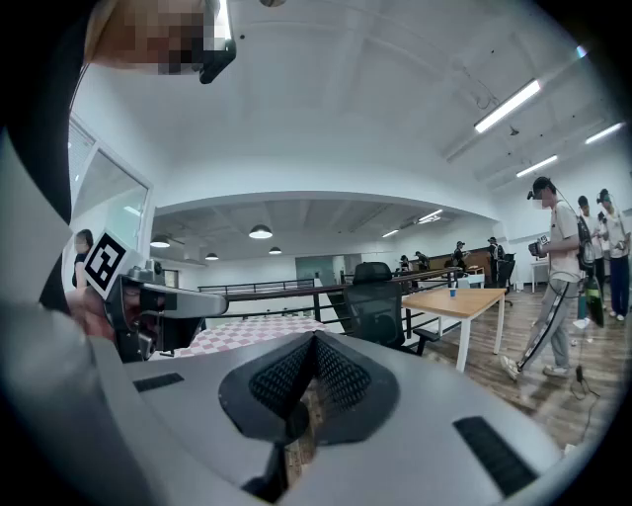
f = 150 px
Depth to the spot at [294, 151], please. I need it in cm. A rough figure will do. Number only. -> 137
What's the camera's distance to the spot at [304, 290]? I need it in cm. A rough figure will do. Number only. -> 142
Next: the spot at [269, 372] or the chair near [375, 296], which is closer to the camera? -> spot at [269, 372]
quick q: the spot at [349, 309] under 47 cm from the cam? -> No.
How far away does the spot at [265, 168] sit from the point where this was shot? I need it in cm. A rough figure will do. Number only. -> 132
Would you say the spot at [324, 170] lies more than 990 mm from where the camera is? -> Yes.
